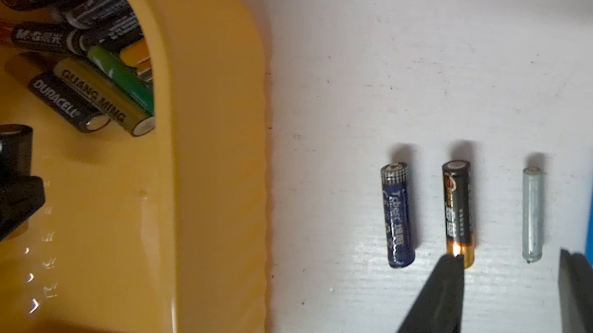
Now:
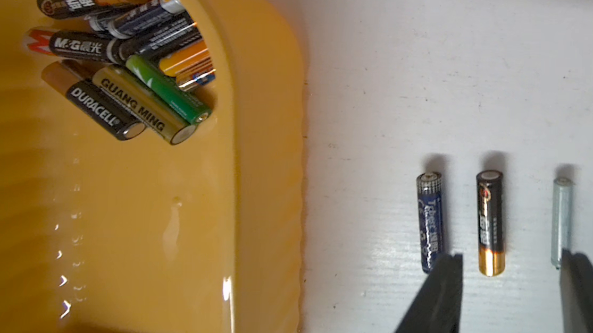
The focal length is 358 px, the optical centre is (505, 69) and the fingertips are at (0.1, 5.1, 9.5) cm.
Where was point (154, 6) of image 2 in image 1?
out of view
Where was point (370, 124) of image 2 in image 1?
[334, 113]
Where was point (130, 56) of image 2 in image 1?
[91, 46]
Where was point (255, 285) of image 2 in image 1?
[203, 279]
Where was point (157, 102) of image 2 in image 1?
[118, 93]
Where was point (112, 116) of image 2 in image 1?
[73, 108]
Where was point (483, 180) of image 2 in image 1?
[448, 169]
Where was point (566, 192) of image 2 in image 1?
[536, 182]
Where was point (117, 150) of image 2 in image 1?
[81, 143]
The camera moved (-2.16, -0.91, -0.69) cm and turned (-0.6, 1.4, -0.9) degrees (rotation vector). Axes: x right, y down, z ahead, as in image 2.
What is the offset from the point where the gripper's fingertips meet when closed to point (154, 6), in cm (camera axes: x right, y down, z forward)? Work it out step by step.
In image 1: out of view, so can't triangulate
Estimated depth ≈ 16.9 cm
Right of the camera ≈ -16.6 cm
Down from the camera ≈ -2.8 cm
From the fingertips = (right, down, depth) − fingertips = (-16.6, -2.8, 16.9) − (0.1, 5.1, 9.5) = (-16.7, -7.9, 7.4) cm
Between the fingers? no
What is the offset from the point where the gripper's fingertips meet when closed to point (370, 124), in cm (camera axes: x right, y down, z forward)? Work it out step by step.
In image 1: (334, 113)
Lens distortion: small
Corrected for the turn = (334, 113) rotated by (0.6, -1.4, 0.9) degrees = (323, 107)
Shift in x = 323 − 370 = -47 px
Pixels from centre = 323 − 505 = -182 px
Depth = (focal length × move right − pixels from centre × move ahead) ÷ shift = (358 × (-2.16) − (-182) × (-0.69)) ÷ (-47) = (-773.28 − 125.58) ÷ (-47) = -898.86 ÷ (-47) = 19.1 cm
Right of the camera ≈ -7.2 cm
Down from the camera ≈ 2.7 cm
From the fingertips = (right, down, depth) − fingertips = (-7.2, 2.7, 19.1) − (0.1, 5.1, 9.5) = (-7.3, -2.4, 9.6) cm
Between the fingers? no
